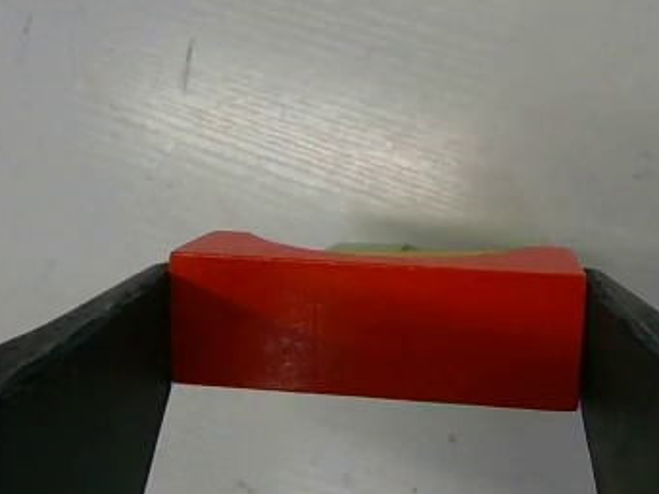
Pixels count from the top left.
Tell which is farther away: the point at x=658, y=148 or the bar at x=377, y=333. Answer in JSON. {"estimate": "point at x=658, y=148"}
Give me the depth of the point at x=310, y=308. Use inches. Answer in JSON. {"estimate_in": 5.3}
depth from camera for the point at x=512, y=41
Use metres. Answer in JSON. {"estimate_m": 0.247}
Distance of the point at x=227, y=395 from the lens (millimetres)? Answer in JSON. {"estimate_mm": 280}
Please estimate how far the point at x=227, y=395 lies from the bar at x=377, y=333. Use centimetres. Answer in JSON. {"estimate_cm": 15.6}
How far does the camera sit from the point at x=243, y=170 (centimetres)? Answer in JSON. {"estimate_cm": 27.2}
